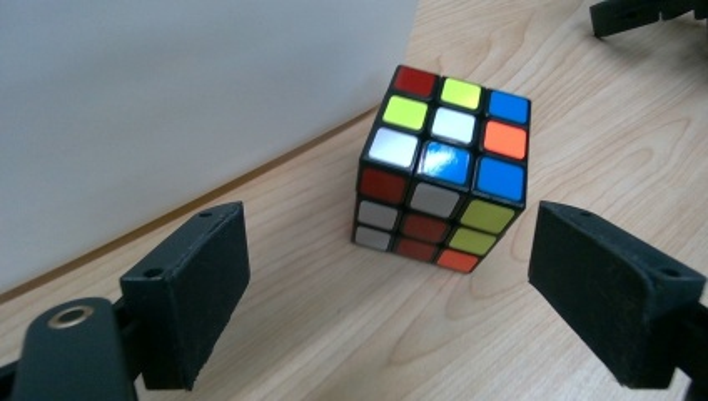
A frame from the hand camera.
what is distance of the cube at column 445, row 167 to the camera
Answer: 12.1 centimeters
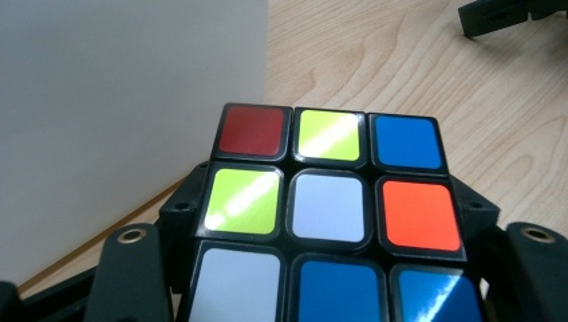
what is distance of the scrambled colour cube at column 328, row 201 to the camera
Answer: 7.2 centimeters
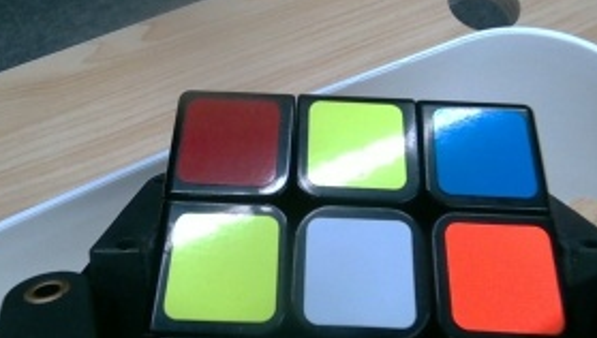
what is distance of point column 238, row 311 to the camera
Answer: 6.8 centimeters
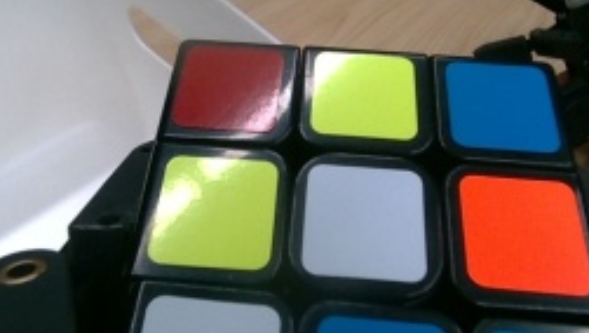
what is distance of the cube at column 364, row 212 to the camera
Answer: 7.3 centimeters
